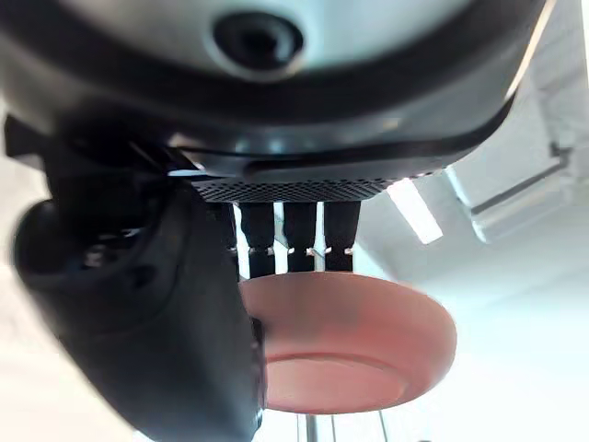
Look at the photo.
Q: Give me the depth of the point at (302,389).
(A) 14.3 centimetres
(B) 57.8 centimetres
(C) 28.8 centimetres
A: A
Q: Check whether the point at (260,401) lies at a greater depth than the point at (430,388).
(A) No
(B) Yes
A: A
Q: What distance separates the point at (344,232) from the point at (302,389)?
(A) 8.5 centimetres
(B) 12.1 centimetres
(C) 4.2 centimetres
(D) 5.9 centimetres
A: A
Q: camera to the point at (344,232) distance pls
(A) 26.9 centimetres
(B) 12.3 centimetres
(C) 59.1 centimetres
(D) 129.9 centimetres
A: B
